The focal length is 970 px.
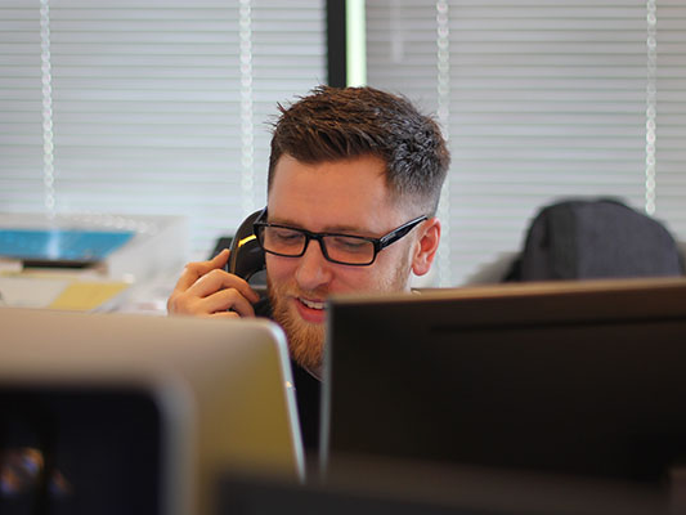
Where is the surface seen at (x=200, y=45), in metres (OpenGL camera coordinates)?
(-0.45, 0.67, -3.10)

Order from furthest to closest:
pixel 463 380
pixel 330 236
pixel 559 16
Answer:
pixel 559 16 → pixel 330 236 → pixel 463 380

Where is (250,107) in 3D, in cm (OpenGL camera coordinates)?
(-30, 48, -311)

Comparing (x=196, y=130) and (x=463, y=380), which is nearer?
(x=463, y=380)

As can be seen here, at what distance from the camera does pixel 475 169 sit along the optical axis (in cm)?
311

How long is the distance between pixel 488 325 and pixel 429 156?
89cm

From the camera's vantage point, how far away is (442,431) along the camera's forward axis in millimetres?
811

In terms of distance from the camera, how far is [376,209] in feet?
5.16

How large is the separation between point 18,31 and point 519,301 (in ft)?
9.01

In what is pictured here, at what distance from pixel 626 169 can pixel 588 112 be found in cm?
22

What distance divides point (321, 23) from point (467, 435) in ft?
7.94

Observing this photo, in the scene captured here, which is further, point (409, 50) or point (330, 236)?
point (409, 50)

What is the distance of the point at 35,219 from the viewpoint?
290 centimetres

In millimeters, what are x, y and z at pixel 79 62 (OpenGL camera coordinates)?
(-851, 629, -3142)

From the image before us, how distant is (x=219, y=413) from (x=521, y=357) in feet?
0.89

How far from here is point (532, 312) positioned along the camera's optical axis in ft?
2.65

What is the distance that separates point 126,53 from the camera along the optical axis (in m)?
3.12

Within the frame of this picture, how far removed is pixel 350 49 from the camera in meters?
3.04

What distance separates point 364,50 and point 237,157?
534 millimetres

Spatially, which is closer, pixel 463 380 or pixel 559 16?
pixel 463 380

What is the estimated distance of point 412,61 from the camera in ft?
10.2

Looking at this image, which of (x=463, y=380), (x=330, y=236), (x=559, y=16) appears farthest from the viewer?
(x=559, y=16)

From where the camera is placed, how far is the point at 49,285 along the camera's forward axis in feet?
7.90
